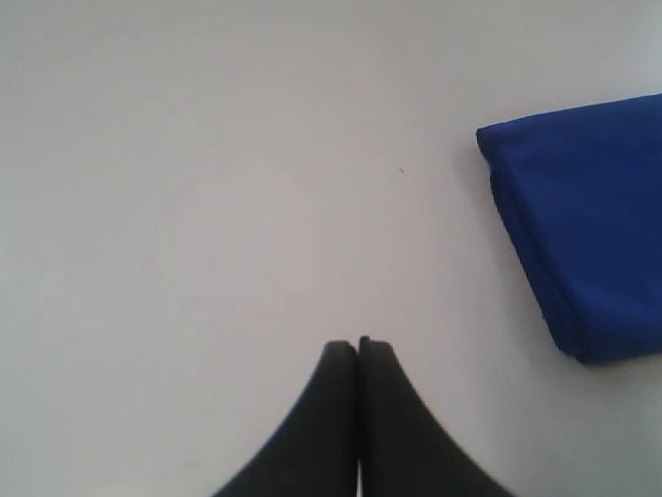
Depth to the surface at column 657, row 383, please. 318 mm from the camera.
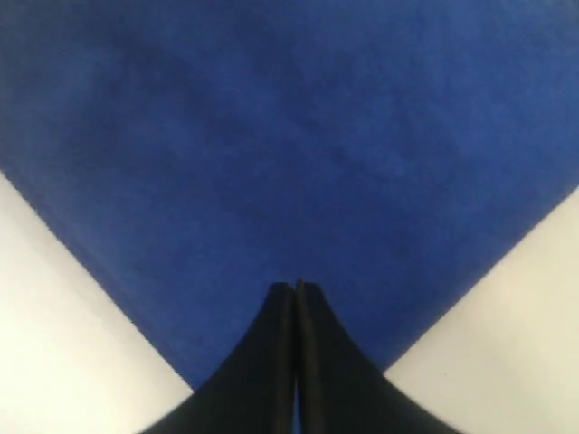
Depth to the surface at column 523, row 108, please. 236 mm from the camera.
